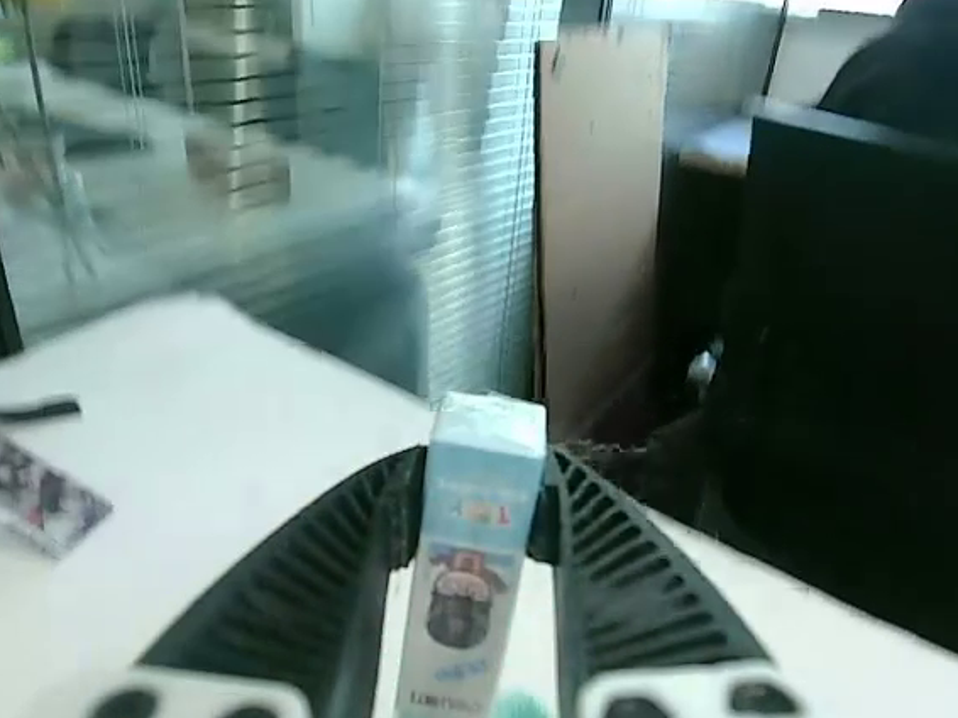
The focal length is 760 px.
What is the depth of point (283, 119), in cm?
78.5
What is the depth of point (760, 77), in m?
1.602
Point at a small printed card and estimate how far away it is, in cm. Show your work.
Location: (34, 500)
Edge pixels: (5, 525), (43, 464)
Size in pixels = sqrt((43 - 5)**2 + (525 - 464)**2) = 72 px
True size ~ 4.3 cm
Distance = focal length * true size / size in pixels = 760 * 4.3 / 72 = 45.4 cm
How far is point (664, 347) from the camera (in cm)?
154.0
